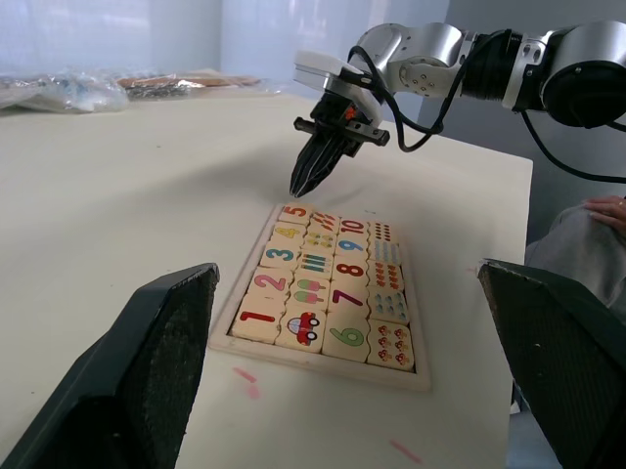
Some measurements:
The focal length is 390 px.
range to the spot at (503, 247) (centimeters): 38.8
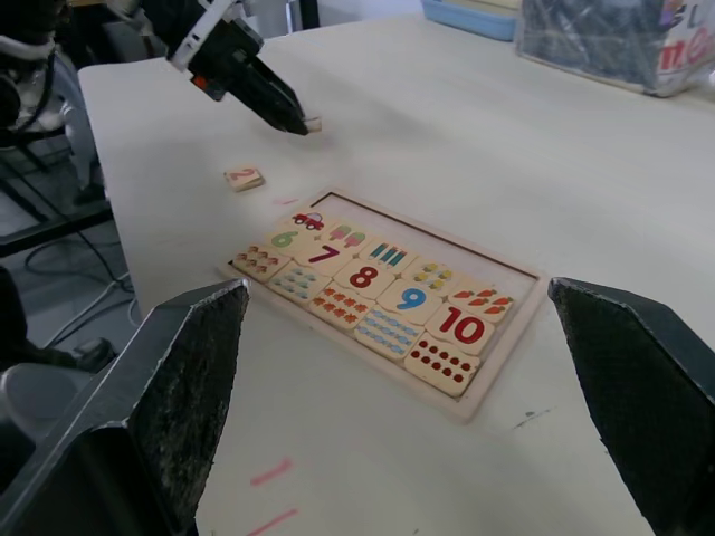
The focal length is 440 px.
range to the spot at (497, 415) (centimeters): 21.5
